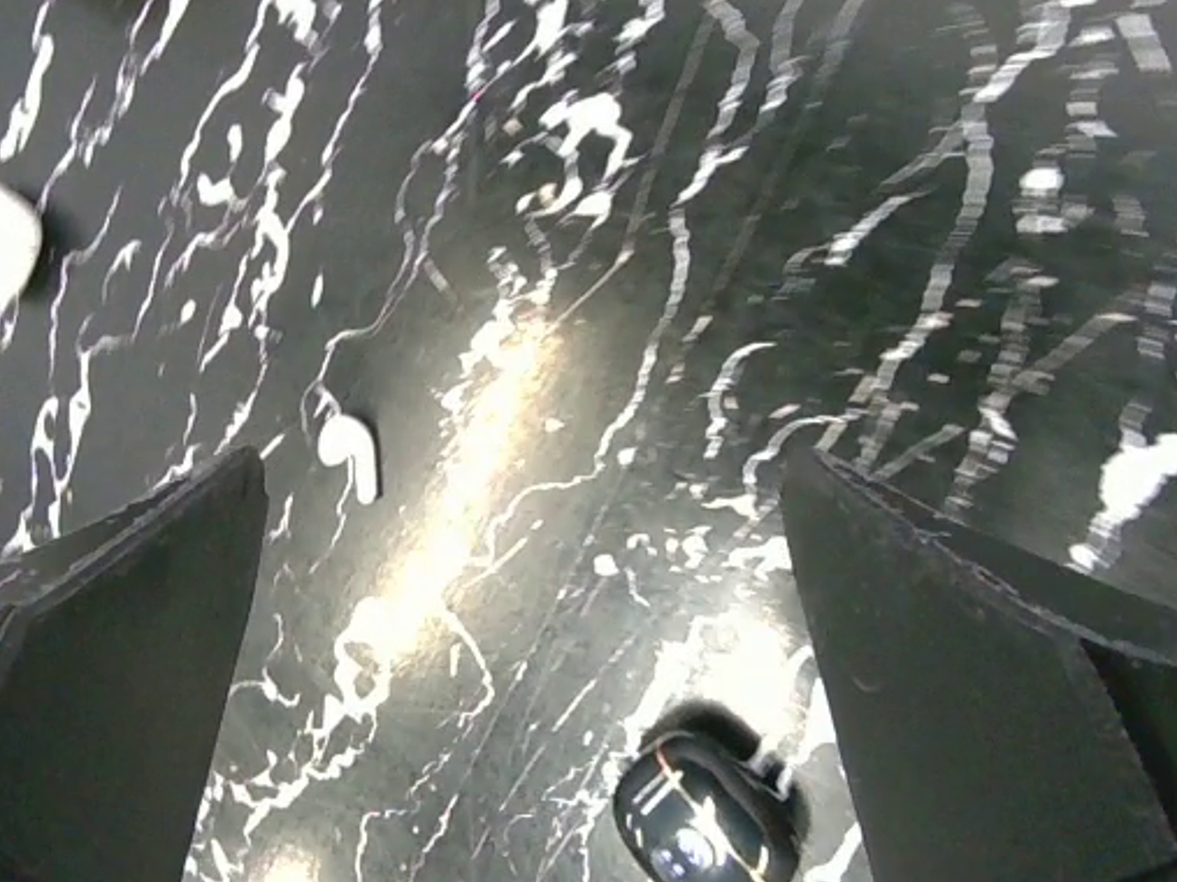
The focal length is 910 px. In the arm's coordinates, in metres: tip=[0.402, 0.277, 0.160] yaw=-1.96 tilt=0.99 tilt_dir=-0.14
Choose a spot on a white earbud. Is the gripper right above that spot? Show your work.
White earbud: pixel (344, 439)
Going straight down, the gripper lands at: (685, 435)
Offset right in the picture: about -0.122 m
Offset up in the picture: about -0.001 m
Picture right, in the arm's axes = (cos(yaw), sin(yaw)) = (cos(-1.96), sin(-1.96)) = (-0.379, -0.925)
Picture up, in the arm's axes = (-sin(yaw), cos(yaw)) = (0.925, -0.379)
Move = offset right * picture right + offset up * picture up = -0.122 * (-0.379, -0.925) + (-0.001) * (0.925, -0.379) = (0.045, 0.113) m
Target = tip + move = (0.402, 0.277) + (0.045, 0.113) = (0.447, 0.390) m
Length of the move = sqrt(0.045^2 + 0.113^2) = 0.122 m
Lined up (within 0.02 m)? 0.122 >= 0.02, so no
